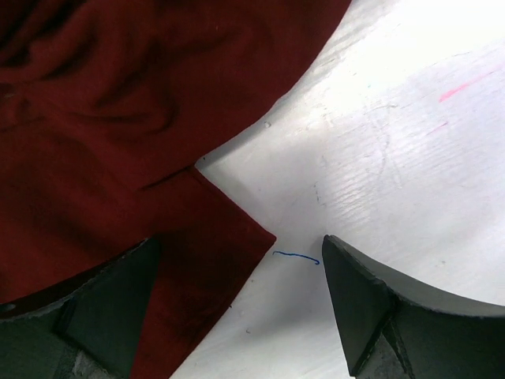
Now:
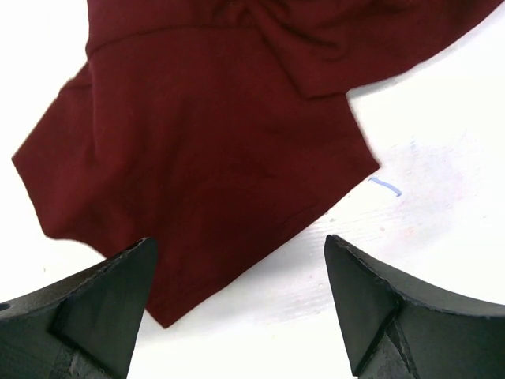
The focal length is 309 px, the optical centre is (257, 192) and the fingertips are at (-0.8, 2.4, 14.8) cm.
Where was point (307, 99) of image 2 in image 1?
[139, 190]
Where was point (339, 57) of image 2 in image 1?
[160, 127]
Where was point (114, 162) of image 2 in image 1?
out of view
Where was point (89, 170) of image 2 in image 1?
out of view
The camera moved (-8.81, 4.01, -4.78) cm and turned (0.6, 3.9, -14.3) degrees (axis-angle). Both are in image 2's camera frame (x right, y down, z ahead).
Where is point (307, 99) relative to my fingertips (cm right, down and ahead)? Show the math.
Match in image 1: (139, 190)
Lens distortion: small
With the camera's turn undone = (139, 190) rotated by (-0.6, -3.9, 14.3) degrees = (118, 161)
Shift in x = 118 - 307 = -189 px
Pixels from centre = 118 - 257 = -139 px
Depth = (focal length × move right - pixels from centre × move ahead) / shift = (309 × (-8.81) - (-139) × (-4.78)) / (-189) = (-2722.29 - 664.42) / (-189) = -3386.71 / (-189) = 17.9 cm
Right of the camera = (x - centre x) × depth / focal length = (307 - 257) × 17.9 / 309 = 2.9 cm
Down from the camera = (y - centre y) × depth / focal length = (99 - 192) × 17.9 / 309 = -5.4 cm
Offset = (right, down, depth) - fingertips = (2.9, -5.4, 17.9) - (-0.8, 2.4, 14.8) = (3.7, -7.8, 3.1) cm
Would closing now pinch that exact spot? no
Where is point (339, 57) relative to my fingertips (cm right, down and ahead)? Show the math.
Match in image 1: (160, 127)
Lens distortion: small
With the camera's turn undone = (160, 127) rotated by (-0.6, -3.9, 14.3) degrees = (156, 104)
Shift in x = 156 - 339 = -183 px
Pixels from centre = 156 - 257 = -101 px
Depth = (focal length × move right - pixels from centre × move ahead) / shift = (309 × (-8.81) - (-101) × (-4.78)) / (-183) = (-2722.29 - 482.78) / (-183) = -3205.07 / (-183) = 17.5 cm
Right of the camera = (x - centre x) × depth / focal length = (339 - 257) × 17.5 / 309 = 4.6 cm
Down from the camera = (y - centre y) × depth / focal length = (57 - 192) × 17.5 / 309 = -7.6 cm
Offset = (right, down, depth) - fingertips = (4.6, -7.6, 17.5) - (-0.8, 2.4, 14.8) = (5.4, -10.0, 2.7) cm
Would closing now pinch that exact spot? no
